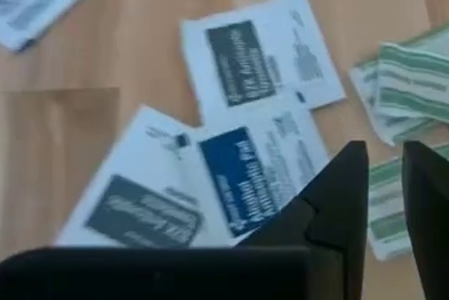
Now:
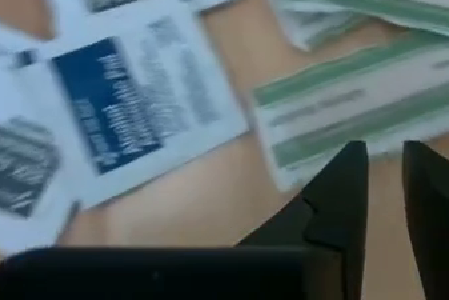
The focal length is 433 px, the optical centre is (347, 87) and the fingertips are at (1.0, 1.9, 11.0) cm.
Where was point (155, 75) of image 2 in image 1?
[277, 159]
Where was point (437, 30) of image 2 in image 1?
out of view
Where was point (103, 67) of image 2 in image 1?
[239, 150]
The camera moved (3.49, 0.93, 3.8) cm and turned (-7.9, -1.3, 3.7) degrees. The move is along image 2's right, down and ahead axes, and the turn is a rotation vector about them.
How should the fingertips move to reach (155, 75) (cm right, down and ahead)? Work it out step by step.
Same point in image 1: (277, 159)
Lens distortion: small
With the camera's turn undone = (277, 159) rotated by (7.9, 1.3, -3.7) degrees = (291, 103)
Shift in x = 291 − 155 = 136 px
Pixels from centre = 291 − 347 = -56 px
Depth = (focal length × move right − pixels from centre × move ahead) ÷ shift = (433 × 3.49 − (-56) × 3.8) ÷ 136 = (1511.17 − (-212.8)) ÷ 136 = 1723.97 ÷ 136 = 12.7 cm
Right of the camera = (x − centre x) × depth ÷ focal length = (155 − 347) × 12.7 ÷ 433 = -5.6 cm
Down from the camera = (y − centre y) × depth ÷ focal length = (75 − 87) × 12.7 ÷ 433 = -0.4 cm
From the fingertips = (right, down, depth) − fingertips = (-5.6, -0.4, 12.7) − (1.0, 1.9, 11.0) = (-6.6, -2.3, 1.7) cm
Is that point where the fingertips would close? no
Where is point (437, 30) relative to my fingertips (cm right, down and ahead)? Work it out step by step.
Same point in image 1: out of view, so can't triangulate
Depth by eye ≈ 13.6 cm
Right of the camera = (x − centre x) × depth ÷ focal length = (437 − 347) × 13.6 ÷ 433 = 2.8 cm
Down from the camera = (y − centre y) × depth ÷ focal length = (30 − 87) × 13.6 ÷ 433 = -1.8 cm
From the fingertips = (right, down, depth) − fingertips = (2.8, -1.8, 13.6) − (1.0, 1.9, 11.0) = (1.8, -3.7, 2.6) cm
Is that point where the fingertips would close? no
